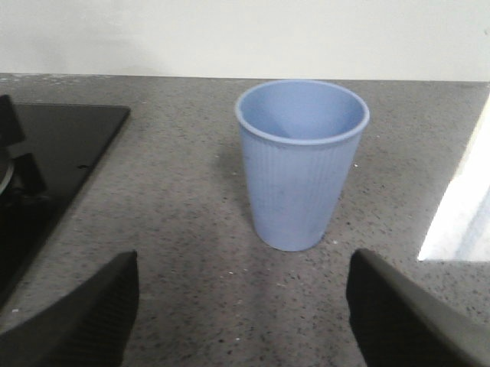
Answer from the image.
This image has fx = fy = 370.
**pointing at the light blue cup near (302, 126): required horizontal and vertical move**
4.1 centimetres right, 0.9 centimetres up

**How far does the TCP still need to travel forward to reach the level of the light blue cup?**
16.6 centimetres

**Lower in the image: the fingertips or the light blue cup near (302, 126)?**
the fingertips

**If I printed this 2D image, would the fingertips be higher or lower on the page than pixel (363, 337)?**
higher

